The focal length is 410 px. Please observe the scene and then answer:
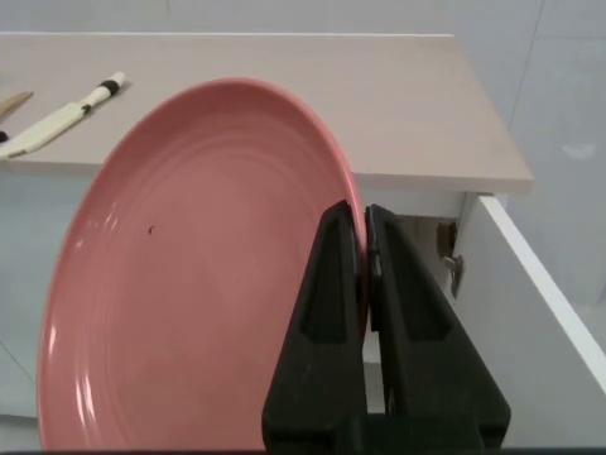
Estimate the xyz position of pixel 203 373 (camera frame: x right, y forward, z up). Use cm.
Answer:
(-3.8, 16.0, -5.6)

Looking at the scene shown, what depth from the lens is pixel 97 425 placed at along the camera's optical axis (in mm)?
171

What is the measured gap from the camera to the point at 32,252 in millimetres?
600

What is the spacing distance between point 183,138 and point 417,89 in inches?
19.85

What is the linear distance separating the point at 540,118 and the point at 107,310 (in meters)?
1.052

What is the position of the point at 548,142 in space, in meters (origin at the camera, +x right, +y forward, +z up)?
(0.611, 0.991, 0.212)

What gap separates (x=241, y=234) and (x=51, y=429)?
108 mm

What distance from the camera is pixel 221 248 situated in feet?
0.555

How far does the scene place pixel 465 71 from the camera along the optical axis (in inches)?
25.83

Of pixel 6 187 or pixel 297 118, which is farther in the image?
pixel 6 187

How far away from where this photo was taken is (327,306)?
88mm

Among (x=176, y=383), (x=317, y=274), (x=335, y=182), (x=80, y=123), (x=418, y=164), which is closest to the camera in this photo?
(x=317, y=274)

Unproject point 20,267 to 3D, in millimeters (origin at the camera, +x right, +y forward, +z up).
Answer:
(-408, 627, -58)

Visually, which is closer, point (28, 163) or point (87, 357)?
point (87, 357)

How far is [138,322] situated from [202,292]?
3.5 cm

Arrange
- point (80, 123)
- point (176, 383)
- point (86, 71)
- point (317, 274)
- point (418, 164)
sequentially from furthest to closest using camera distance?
point (86, 71) → point (80, 123) → point (418, 164) → point (176, 383) → point (317, 274)

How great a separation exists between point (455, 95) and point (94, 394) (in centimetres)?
56.3

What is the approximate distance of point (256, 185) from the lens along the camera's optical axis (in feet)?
0.529

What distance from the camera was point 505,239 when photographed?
370 mm

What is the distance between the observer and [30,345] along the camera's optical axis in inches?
30.64

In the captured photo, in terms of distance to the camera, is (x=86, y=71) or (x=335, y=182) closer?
(x=335, y=182)

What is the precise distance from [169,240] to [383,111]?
1.402 feet

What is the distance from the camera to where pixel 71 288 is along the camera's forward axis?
0.621ft
